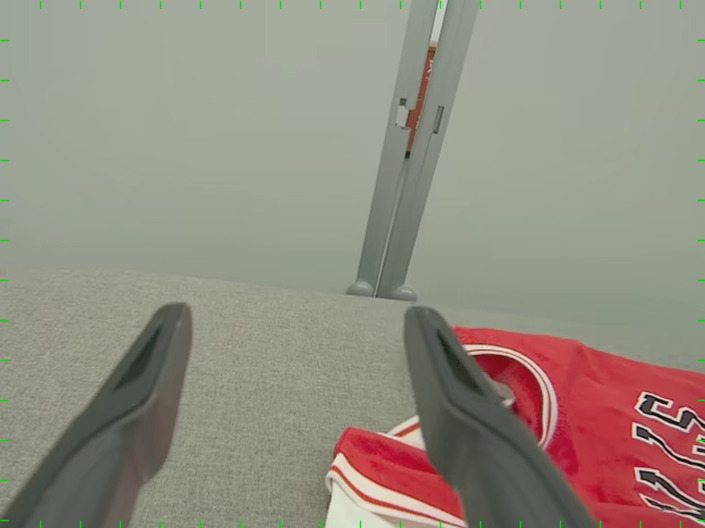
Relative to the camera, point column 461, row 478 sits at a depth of 8 centimetres.
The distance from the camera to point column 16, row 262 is 73 centimetres.
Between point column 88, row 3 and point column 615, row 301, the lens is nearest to point column 88, row 3.
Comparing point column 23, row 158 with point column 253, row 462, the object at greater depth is point column 23, row 158.
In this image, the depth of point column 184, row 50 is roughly 65 centimetres.
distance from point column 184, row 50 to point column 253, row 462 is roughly 56 centimetres
